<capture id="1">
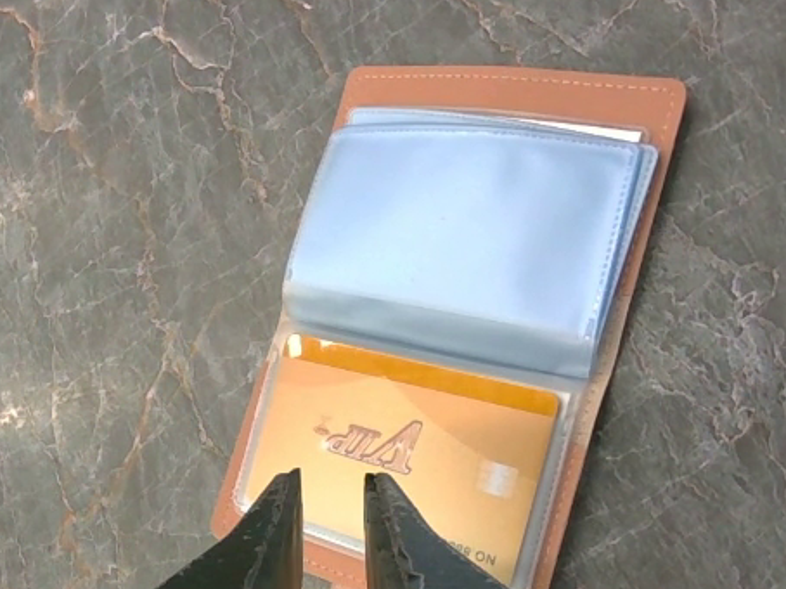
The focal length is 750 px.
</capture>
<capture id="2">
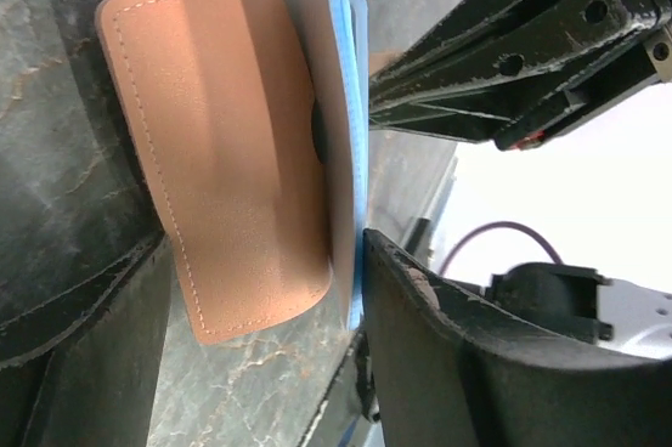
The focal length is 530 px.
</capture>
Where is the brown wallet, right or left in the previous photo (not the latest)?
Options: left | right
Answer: right
